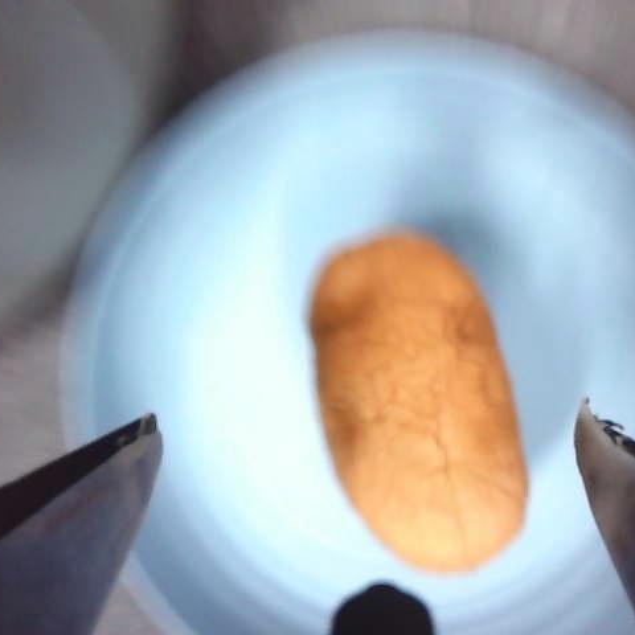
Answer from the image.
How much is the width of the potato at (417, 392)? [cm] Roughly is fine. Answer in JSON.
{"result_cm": 5}
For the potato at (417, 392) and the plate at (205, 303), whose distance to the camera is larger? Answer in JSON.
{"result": "plate"}
